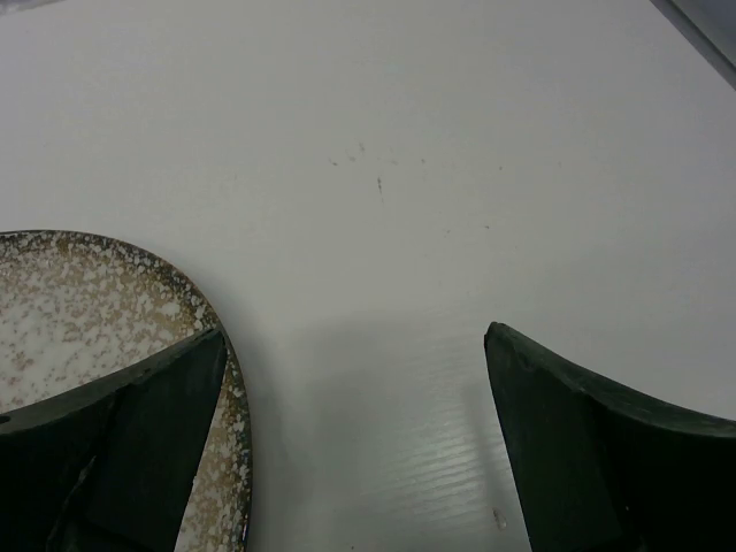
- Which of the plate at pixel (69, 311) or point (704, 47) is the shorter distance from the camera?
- the plate at pixel (69, 311)
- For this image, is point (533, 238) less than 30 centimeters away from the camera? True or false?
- true
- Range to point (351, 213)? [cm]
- 24.0 centimeters
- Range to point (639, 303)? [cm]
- 20.0 centimeters
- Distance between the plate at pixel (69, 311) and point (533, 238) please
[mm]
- 229 millimeters
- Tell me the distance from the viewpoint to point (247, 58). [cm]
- 32.2 centimeters
